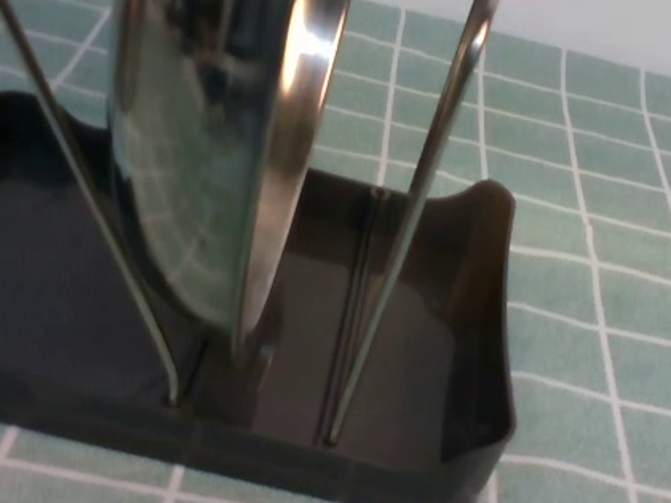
Tell which is farther away: the point at (350, 275) or the point at (647, 21).
a) the point at (647, 21) b) the point at (350, 275)
Answer: a)
is the point at (334, 428) nearer to camera compared to the point at (577, 254)
a) No b) Yes
Answer: b)
Estimate the camera's range to the point at (638, 347).
a) 0.84 metres b) 0.39 metres
Answer: b)
the camera and the point at (587, 342) more than 0.16 metres apart?
a) No b) Yes
Answer: b)
What distance separates the point at (567, 75) from the camera?
a) 0.27 metres b) 0.57 metres
Answer: b)
How far off is the point at (587, 342) from the point at (647, 21)?
a) 0.27 metres b) 0.10 metres c) 0.16 metres d) 0.45 metres
Answer: a)
dist the point at (577, 254) to the point at (567, 75)?
a) 0.05 metres b) 0.32 metres c) 0.18 metres d) 0.10 metres
Answer: c)
